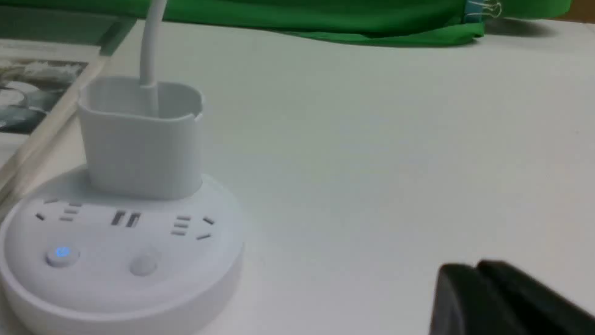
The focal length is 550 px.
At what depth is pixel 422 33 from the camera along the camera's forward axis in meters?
0.635

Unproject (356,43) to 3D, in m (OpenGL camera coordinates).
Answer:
(0.065, 0.138, -0.615)

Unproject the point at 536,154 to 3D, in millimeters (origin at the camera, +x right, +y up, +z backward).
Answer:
(197, 11, -473)

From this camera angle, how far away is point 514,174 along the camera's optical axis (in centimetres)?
44.6

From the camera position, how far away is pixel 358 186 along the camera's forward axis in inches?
16.08

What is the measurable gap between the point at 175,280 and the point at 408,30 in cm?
45.9

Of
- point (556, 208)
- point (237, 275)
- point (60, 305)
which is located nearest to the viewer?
point (60, 305)

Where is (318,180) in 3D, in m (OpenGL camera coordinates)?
(0.015, -0.009, -0.409)

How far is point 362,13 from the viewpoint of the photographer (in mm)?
626

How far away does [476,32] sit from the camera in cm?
63.7

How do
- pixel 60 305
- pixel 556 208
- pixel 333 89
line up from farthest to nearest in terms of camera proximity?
pixel 333 89
pixel 556 208
pixel 60 305

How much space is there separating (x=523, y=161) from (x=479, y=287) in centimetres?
38.5

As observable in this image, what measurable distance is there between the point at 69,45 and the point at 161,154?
223 mm

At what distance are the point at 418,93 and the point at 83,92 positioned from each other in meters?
0.330

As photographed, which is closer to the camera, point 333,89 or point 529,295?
point 529,295

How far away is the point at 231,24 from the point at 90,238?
0.375 m

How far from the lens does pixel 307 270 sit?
33.5cm

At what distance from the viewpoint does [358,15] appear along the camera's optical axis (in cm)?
62.6

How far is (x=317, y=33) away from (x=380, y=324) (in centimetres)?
38.5

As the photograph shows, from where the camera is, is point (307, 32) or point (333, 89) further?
point (307, 32)

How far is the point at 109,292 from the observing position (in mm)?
267

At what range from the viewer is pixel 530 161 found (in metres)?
0.463

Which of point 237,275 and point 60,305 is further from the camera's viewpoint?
point 237,275
